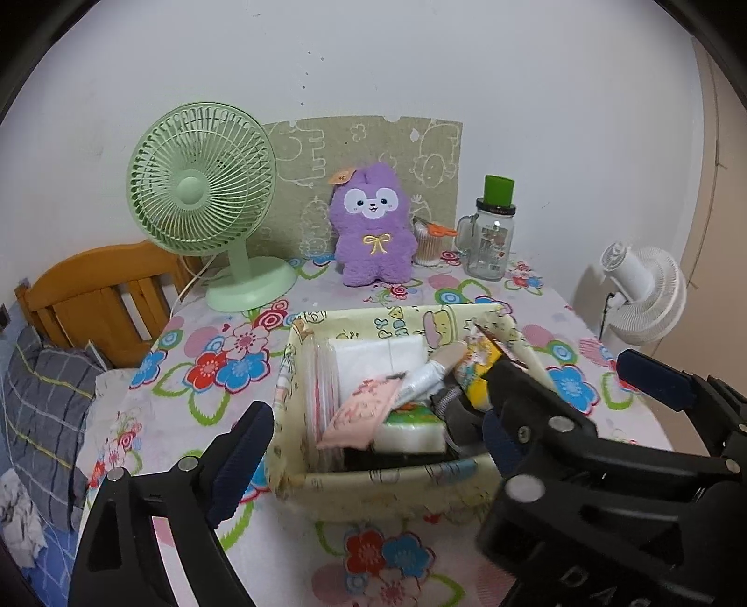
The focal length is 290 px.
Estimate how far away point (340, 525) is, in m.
0.190
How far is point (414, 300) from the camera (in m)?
0.443
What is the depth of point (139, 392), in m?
0.283
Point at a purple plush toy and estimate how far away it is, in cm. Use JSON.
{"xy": [369, 209], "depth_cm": 44.6}
